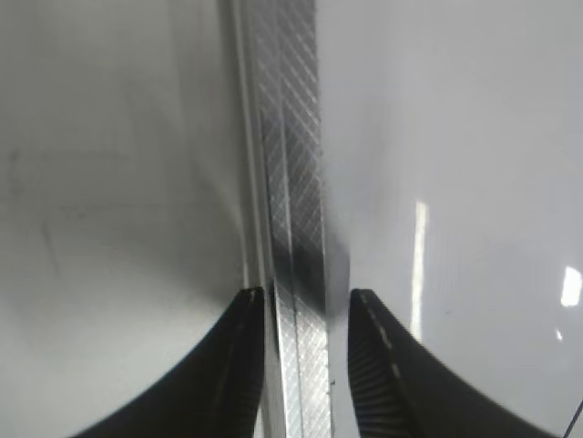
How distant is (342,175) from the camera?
121 mm

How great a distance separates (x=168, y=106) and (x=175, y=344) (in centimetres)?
6.3

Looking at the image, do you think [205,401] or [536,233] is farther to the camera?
[536,233]

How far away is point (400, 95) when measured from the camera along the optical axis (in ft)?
0.391

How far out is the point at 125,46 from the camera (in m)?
0.097

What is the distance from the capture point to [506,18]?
0.127 m

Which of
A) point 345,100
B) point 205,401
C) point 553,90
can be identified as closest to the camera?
point 205,401

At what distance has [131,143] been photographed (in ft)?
0.338

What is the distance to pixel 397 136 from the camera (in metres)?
0.123

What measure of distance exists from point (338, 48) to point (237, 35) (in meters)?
0.025

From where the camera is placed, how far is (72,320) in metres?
0.109

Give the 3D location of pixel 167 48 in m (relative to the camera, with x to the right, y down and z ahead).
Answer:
(-0.028, -0.035, 0.100)

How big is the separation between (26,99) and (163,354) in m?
0.071

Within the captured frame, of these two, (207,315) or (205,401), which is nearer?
(205,401)

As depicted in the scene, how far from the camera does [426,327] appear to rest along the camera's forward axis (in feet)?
0.489

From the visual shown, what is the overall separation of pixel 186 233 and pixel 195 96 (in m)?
0.034

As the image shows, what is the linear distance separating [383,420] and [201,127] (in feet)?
0.243

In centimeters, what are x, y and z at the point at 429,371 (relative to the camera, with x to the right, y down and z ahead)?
(2.4, 3.0, 8.0)

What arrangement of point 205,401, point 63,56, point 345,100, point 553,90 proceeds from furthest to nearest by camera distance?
point 553,90 > point 345,100 > point 63,56 > point 205,401

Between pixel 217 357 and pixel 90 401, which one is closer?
pixel 217 357

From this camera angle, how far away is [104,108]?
3.90 inches

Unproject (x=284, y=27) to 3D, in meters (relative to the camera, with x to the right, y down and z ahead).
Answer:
(-0.002, -0.039, 0.101)
